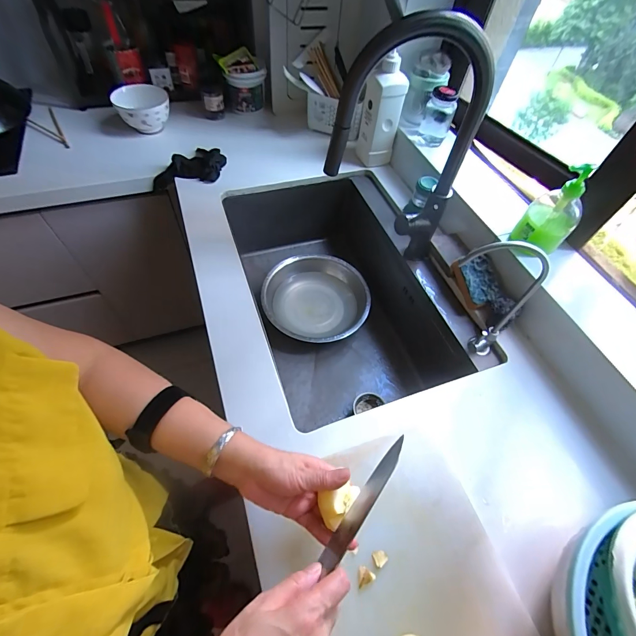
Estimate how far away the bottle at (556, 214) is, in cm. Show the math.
Opposite edges: (588, 163), (533, 245)
True span ≈ 17.4 cm
Span in the image = √((588 - 533)² + (245 - 163)²) = 99 px
Focal length ≈ 330 px
Distance = focal length × true span / span in the image = 330 × 17.4 / 99 = 58.0 cm
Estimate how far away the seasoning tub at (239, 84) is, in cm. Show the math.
Opposite edges: (236, 49), (256, 111)
True span ≈ 19.5 cm
Span in the image = √((256 - 236)² + (111 - 49)²) = 65 px
Distance = focal length × true span / span in the image = 330 × 19.5 / 65 = 99.0 cm
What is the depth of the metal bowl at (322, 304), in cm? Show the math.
Opposite edges: (260, 299), (370, 299)
True span ≈ 29.6 cm
Span in the image = 370 - 260 = 110 px
Distance = focal length × true span / span in the image = 330 × 29.6 / 110 = 88.8 cm
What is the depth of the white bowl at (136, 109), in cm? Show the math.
Opposite edges: (110, 100), (169, 100)
True span ≈ 16.7 cm
Span in the image = 169 - 110 = 59 px
Distance = focal length × true span / span in the image = 330 × 16.7 / 59 = 93.4 cm
